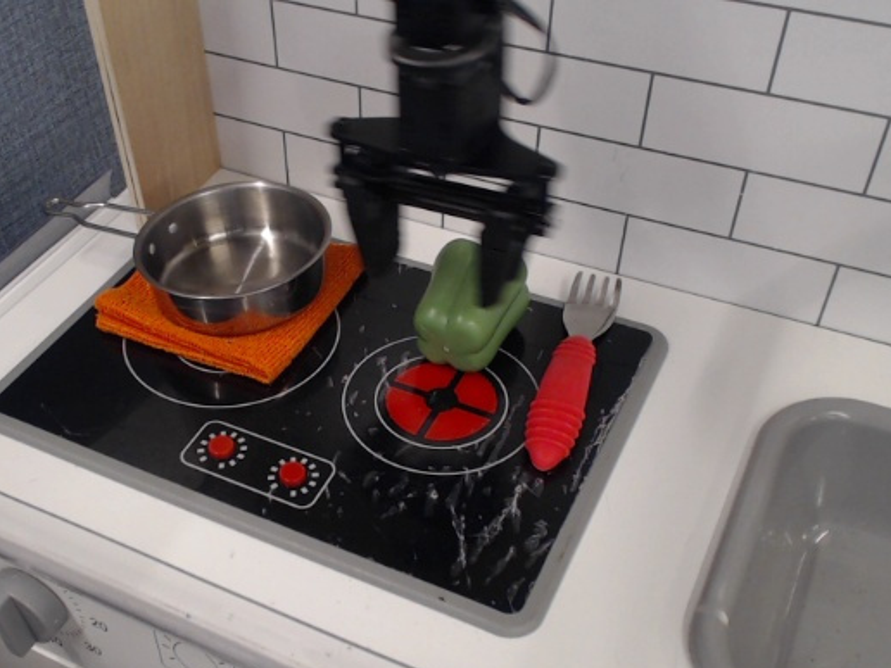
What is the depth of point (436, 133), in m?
0.41
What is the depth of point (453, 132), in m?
0.41
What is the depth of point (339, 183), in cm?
46.1
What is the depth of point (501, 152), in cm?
42.4
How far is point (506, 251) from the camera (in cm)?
43.1
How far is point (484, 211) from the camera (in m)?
0.43
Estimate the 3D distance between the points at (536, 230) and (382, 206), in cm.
7.6
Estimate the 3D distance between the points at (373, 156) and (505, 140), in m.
0.06
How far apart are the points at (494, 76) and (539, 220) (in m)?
0.06
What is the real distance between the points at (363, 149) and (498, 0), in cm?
9.4
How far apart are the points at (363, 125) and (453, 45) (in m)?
0.07
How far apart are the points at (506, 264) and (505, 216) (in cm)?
2.4
